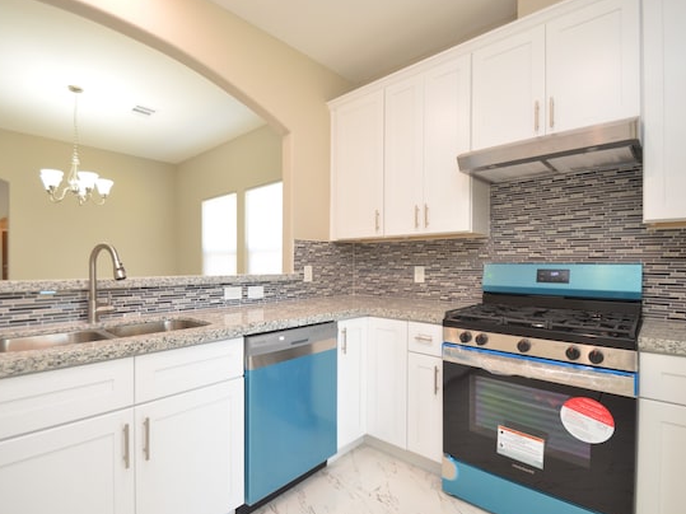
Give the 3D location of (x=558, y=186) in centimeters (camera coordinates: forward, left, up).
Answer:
(215, -124, 41)

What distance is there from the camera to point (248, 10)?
2.24 meters

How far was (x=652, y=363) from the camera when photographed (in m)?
1.40

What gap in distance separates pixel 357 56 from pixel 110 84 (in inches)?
95.5

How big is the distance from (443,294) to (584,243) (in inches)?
35.1

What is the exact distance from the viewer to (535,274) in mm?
2151

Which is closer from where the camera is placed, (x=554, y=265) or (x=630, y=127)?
(x=630, y=127)

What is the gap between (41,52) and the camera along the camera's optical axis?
9.21 ft

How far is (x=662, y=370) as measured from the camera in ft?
4.54

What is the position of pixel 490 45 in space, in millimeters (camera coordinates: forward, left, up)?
(2037, -819, 1180)

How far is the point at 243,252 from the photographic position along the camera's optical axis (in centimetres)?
461

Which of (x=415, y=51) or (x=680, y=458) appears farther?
(x=415, y=51)

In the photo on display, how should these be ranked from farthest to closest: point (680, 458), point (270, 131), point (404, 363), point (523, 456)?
point (270, 131), point (404, 363), point (523, 456), point (680, 458)

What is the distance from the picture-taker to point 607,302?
1.93 m

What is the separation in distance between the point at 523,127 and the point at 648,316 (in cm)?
113

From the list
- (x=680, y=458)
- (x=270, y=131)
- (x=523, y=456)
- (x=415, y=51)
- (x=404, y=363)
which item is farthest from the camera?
(x=270, y=131)

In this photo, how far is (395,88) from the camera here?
2.46m

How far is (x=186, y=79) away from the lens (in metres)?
3.35

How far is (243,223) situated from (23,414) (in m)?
3.70

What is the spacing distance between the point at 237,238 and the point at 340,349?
3075 mm

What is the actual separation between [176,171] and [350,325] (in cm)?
531

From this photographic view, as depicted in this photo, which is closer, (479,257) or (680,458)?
(680,458)

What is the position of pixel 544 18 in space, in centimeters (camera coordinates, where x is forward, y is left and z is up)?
(186, -101, 121)
